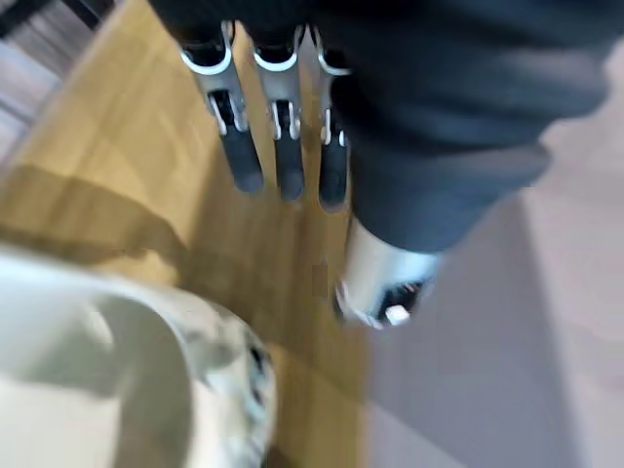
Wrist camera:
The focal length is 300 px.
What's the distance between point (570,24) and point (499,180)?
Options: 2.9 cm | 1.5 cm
2.9 cm
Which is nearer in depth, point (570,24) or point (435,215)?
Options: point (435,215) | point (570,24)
point (570,24)
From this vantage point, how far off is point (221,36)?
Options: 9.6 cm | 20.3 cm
9.6 cm
